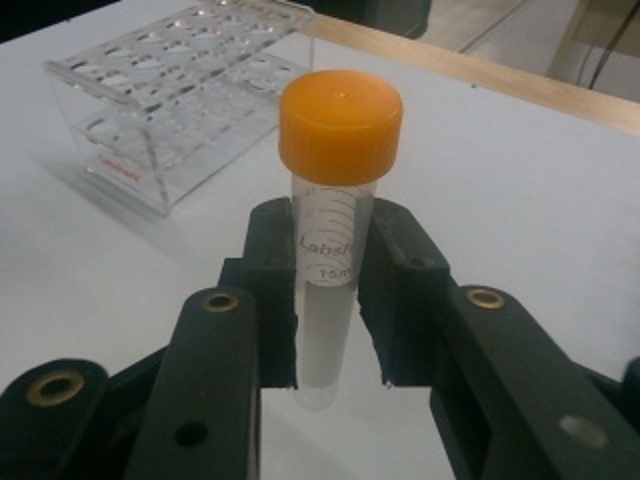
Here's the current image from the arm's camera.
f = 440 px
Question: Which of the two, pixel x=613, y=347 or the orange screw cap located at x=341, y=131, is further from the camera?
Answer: Pixel x=613, y=347.

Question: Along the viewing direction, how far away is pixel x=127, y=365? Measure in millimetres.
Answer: 191mm.

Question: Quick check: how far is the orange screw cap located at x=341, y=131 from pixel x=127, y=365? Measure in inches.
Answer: 6.8in.

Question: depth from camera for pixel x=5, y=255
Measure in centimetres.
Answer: 22.9cm.

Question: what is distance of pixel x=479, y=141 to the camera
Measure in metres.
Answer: 0.323m.

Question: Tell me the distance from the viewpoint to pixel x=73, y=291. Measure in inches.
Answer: 8.5in.

